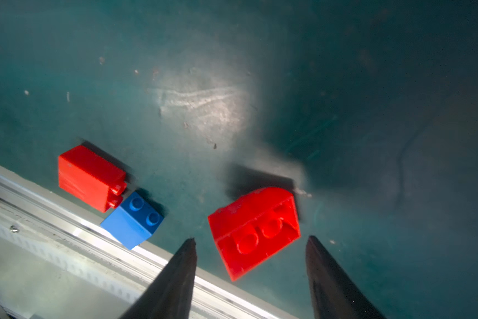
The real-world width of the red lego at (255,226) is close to 48 millimeters.
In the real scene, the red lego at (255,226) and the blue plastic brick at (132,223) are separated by 95 millimeters, point to point.
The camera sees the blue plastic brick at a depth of 137 millimeters.
